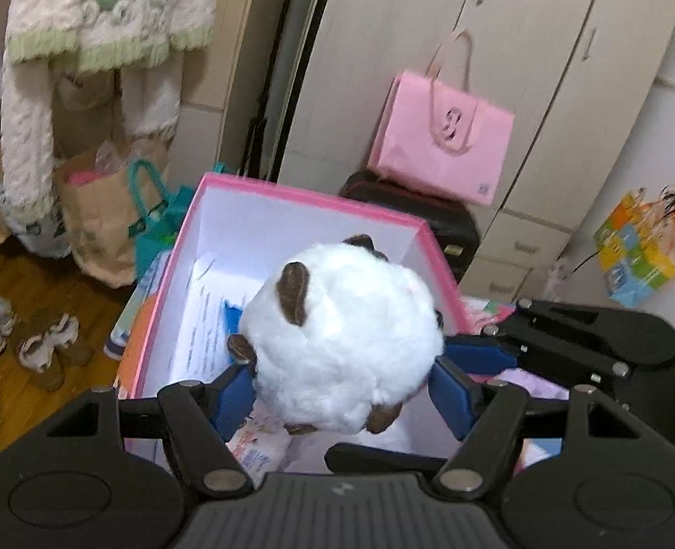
* **Euclidean the cream knitted cardigan at (104, 6)–the pink tote at (444, 146):** 80.7 cm
* **depth order the spot at (406, 141) vs the open pink box at (303, 195) - farther:** The spot at (406, 141)
* **camera distance the pink tote at (444, 146) minus the cream knitted cardigan at (104, 6):** 40.6 cm
* **the round white plush toy at (341, 338) distance to camera:** 13.0 cm
* **the spot at (55, 531) camera distance:** 3.8 cm
* **estimated 3D distance, the spot at (183, 101) to the open pink box at (303, 195):** 92.4 cm
* **closest between the spot at (339, 64) and the spot at (512, 495):** The spot at (512, 495)
